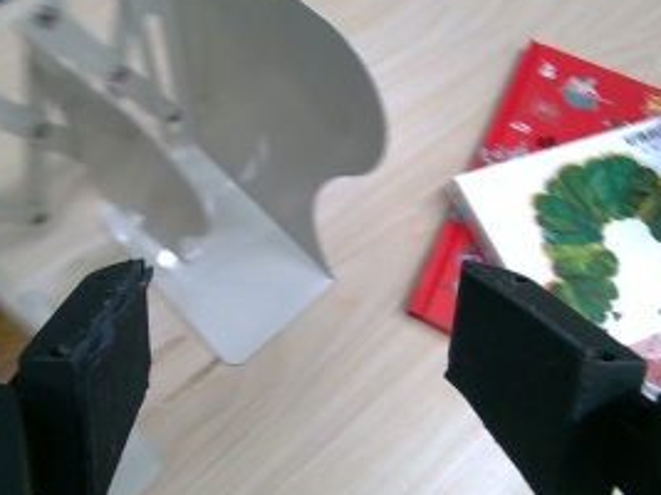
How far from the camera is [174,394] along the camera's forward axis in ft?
0.960

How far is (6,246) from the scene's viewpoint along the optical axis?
1.030ft

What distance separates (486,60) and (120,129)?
12.57 inches

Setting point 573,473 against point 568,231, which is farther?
point 568,231

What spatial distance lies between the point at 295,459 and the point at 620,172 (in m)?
0.271

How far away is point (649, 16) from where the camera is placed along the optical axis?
0.476 metres

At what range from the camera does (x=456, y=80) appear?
16.61 inches

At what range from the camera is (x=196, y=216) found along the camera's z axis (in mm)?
223

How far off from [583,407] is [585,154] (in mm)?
335

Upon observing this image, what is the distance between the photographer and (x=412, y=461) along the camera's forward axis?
11.69 inches

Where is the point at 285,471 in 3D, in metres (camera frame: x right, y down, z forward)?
(-0.024, 0.121, 0.285)

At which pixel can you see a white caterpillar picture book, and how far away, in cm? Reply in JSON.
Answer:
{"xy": [622, 231], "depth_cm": 35.0}

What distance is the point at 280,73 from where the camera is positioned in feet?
0.754

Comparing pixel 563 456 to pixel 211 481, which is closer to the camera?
pixel 563 456

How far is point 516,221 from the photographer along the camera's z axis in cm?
34.2

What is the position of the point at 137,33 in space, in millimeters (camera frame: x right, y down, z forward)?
(-95, -106, 255)

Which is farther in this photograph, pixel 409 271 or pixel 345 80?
pixel 409 271

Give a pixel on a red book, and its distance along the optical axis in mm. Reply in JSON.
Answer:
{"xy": [548, 102], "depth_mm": 408}

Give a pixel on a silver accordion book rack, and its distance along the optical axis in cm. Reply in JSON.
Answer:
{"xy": [226, 176], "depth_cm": 35.6}

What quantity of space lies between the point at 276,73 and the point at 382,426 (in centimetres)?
19.6
